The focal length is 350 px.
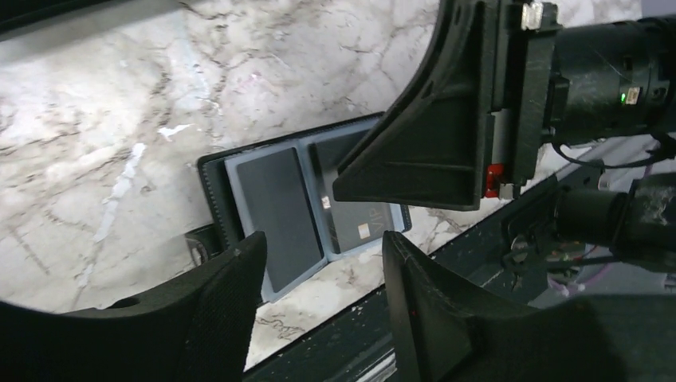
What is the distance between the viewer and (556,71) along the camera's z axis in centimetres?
15.3

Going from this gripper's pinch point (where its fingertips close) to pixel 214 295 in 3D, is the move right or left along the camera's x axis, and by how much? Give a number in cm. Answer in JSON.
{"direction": "left", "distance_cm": 2.4}

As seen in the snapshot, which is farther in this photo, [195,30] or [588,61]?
[195,30]

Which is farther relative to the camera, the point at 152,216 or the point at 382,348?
the point at 382,348

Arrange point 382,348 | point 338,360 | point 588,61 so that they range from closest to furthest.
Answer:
point 588,61 → point 338,360 → point 382,348

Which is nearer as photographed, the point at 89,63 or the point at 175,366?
the point at 175,366

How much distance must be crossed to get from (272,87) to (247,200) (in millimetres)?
86

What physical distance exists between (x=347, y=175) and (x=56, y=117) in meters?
0.162

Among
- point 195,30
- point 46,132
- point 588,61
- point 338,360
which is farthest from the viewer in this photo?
point 338,360

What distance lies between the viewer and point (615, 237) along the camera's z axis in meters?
0.334

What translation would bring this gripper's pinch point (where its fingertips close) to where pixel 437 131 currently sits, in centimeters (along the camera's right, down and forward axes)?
(5.5, -5.0, 2.4)

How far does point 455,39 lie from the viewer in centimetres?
14.6

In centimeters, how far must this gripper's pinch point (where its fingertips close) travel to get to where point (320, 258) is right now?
11.2

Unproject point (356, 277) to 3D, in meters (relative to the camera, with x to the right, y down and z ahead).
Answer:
(0.013, 0.069, 0.290)

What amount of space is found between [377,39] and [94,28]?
0.191m

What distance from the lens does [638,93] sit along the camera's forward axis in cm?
15.2

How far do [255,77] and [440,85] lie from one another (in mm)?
135

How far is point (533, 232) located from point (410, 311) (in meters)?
0.348

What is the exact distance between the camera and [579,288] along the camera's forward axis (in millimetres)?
443

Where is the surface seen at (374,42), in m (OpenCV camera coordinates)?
(0.026, -0.123, 0.277)

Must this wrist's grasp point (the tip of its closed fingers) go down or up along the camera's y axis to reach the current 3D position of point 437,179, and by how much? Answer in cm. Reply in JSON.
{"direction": "up", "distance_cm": 2.7}

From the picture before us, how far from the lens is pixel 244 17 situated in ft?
0.749

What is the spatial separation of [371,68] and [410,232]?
5.76 inches

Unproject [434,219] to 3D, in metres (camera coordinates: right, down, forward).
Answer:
(0.088, 0.022, 0.325)

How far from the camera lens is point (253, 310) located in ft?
0.404

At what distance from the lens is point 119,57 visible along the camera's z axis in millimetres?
198

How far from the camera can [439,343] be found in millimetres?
69
